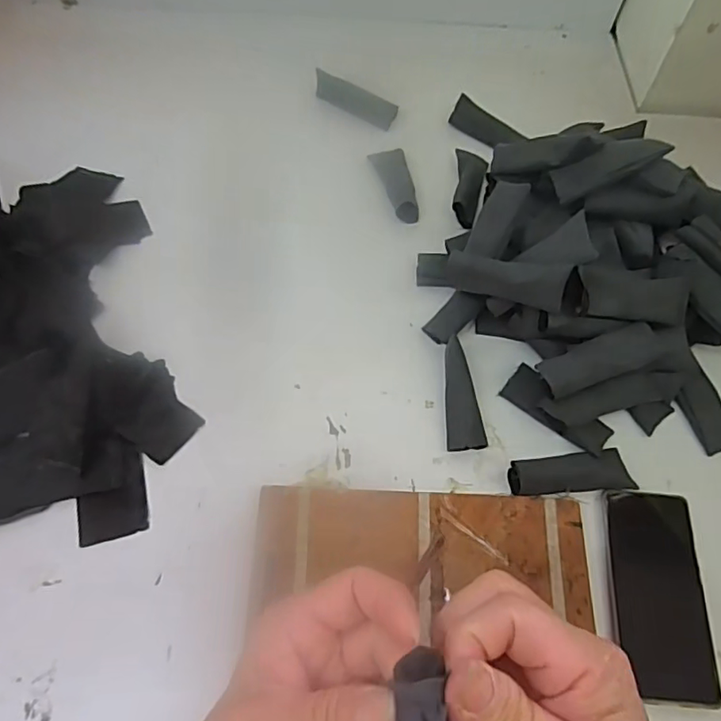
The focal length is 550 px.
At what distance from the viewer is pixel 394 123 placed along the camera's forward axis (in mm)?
694

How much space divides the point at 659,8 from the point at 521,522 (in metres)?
0.666

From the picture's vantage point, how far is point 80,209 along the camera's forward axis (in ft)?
1.994

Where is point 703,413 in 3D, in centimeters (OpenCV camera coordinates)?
(32.6, 5.0, 50.9)

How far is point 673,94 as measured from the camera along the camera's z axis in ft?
2.295

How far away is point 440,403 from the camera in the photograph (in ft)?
1.683

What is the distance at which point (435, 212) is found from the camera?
62.7cm

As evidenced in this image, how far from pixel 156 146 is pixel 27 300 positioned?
10.54 inches

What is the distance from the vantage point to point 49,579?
17.40 inches

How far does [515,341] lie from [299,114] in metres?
0.409

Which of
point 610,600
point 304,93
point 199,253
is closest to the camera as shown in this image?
point 610,600

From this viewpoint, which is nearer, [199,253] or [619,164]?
[619,164]

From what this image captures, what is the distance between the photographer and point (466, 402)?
50.1cm

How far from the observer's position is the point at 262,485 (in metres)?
0.469

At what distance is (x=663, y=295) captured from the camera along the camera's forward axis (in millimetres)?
476

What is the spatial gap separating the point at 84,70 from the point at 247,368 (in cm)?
51.6

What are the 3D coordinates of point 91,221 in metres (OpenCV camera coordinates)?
(-0.286, -0.147, 0.600)

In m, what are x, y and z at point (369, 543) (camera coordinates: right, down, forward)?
(0.008, 0.152, 0.448)

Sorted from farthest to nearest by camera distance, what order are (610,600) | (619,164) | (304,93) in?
1. (304,93)
2. (619,164)
3. (610,600)

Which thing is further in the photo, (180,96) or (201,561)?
(180,96)

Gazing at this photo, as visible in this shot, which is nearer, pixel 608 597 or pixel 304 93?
pixel 608 597

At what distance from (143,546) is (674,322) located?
49.2 centimetres

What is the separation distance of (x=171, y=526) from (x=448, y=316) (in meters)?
0.316
